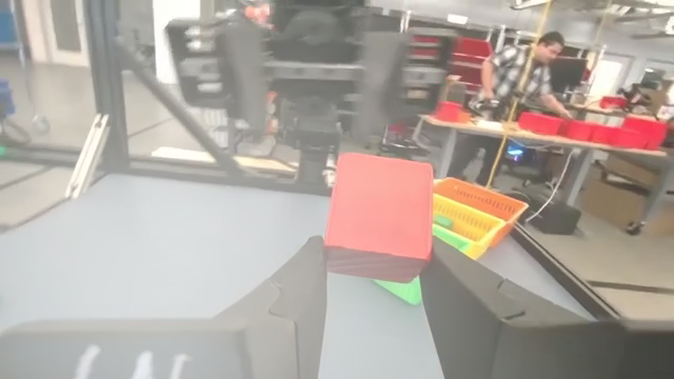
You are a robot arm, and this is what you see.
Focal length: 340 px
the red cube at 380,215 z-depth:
0.3 feet
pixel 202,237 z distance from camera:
1.4 feet
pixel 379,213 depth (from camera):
0.3 feet
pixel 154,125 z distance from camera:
11.2 feet
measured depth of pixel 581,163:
8.7 feet
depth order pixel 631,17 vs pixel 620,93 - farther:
pixel 631,17
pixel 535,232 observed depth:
8.5 feet
